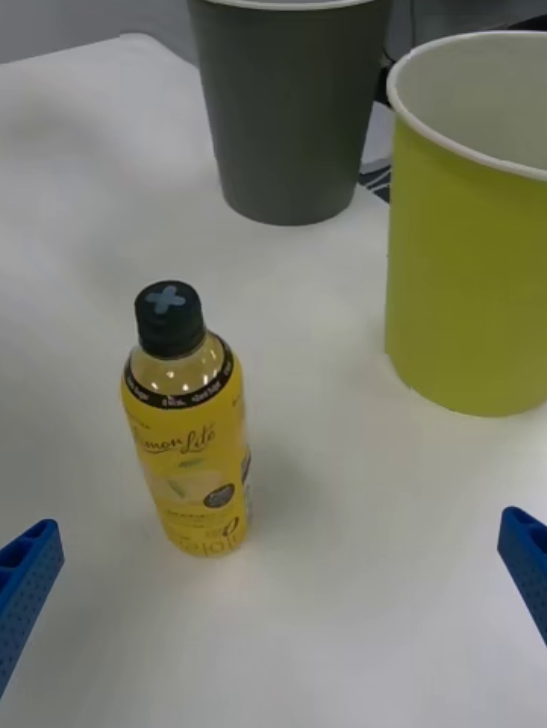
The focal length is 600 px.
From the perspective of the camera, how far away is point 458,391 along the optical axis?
1.526 ft

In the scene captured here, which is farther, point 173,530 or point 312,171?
point 312,171

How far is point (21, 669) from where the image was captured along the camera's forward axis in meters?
0.354

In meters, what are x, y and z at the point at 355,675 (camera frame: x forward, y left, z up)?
(0.355, -0.049, -0.187)

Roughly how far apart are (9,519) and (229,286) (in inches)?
11.50

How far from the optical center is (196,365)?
286 mm

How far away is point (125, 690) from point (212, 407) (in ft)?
0.615

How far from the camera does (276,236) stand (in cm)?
65.1

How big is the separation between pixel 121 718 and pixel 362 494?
21.0 centimetres

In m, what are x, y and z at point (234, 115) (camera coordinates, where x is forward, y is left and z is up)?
(0.575, 0.038, 0.241)

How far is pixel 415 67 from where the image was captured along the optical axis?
0.406 m

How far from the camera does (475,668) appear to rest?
0.357 meters

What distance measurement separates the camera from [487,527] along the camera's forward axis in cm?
41.8

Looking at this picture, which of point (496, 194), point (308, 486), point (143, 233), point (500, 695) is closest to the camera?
point (496, 194)

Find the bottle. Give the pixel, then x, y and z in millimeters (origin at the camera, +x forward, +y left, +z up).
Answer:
(187, 423), at (291, 42, -29)

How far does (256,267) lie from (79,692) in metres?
0.409

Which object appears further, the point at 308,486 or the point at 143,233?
the point at 143,233

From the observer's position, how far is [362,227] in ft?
2.165
